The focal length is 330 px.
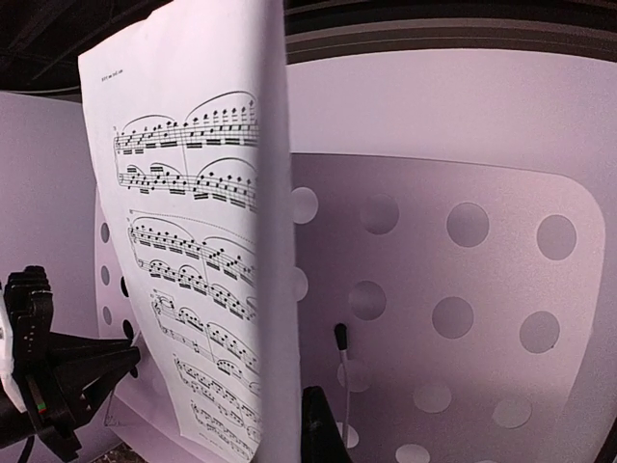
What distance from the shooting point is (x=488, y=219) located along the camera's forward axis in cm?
12.9

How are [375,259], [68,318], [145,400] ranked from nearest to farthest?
[375,259] → [145,400] → [68,318]

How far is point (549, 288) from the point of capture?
0.12 m

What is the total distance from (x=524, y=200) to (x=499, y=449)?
12.6 cm

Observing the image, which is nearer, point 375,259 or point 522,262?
point 522,262

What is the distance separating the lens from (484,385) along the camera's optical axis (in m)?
0.13

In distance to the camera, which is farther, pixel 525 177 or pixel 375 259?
pixel 375 259

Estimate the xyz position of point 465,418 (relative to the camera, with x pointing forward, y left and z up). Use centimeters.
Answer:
(13.2, -8.2, -9.2)

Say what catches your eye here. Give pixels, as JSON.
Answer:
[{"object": "music sheet", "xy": [182, 252]}]

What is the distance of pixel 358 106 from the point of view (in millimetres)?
473

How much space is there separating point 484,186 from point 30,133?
2.668 ft

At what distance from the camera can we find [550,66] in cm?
34.6

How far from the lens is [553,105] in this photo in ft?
1.15

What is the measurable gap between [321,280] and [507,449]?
5.41 inches

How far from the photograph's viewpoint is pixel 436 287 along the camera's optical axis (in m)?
0.14

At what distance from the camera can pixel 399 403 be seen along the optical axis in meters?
0.15

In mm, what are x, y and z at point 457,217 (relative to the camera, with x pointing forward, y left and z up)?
(135, -70, 7)

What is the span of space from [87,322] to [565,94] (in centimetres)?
110.4
